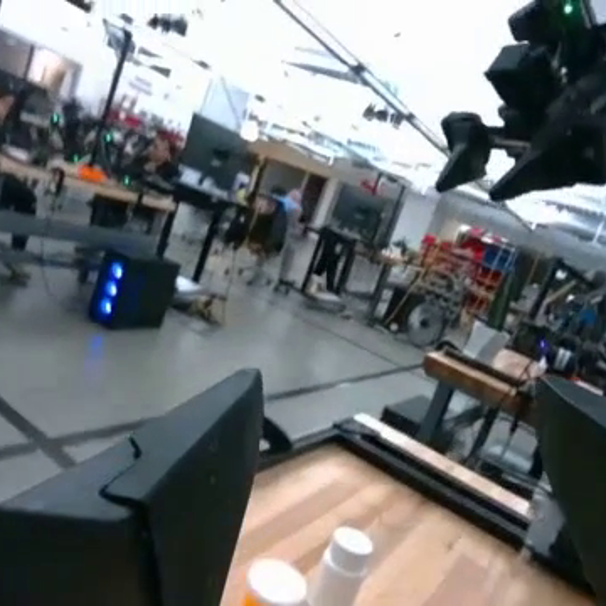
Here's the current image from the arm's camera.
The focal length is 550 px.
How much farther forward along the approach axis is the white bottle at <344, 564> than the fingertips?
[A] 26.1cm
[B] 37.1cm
A
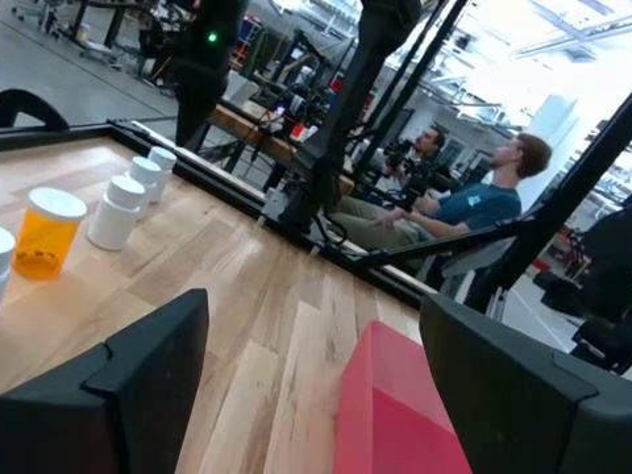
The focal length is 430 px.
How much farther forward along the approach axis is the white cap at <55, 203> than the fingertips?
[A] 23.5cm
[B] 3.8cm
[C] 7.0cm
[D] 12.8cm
A
